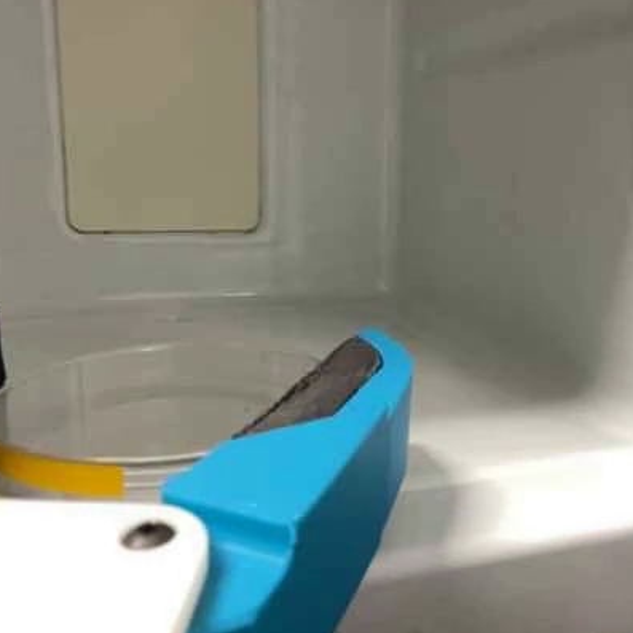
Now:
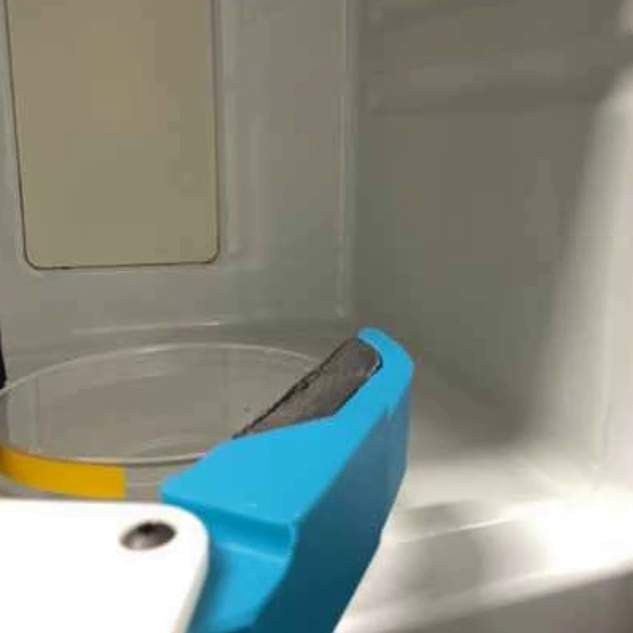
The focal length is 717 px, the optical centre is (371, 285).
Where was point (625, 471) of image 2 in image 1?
out of view
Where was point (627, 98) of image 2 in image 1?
out of view
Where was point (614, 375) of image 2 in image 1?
out of view
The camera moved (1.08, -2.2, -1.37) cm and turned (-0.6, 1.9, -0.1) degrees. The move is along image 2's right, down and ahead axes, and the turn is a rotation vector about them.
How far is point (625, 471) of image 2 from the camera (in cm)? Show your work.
Same point in image 1: out of view, so can't triangulate
Depth by eye ≈ 21.8 cm
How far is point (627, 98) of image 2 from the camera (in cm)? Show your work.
Same point in image 1: out of view, so can't triangulate
Depth by eye ≈ 21.1 cm
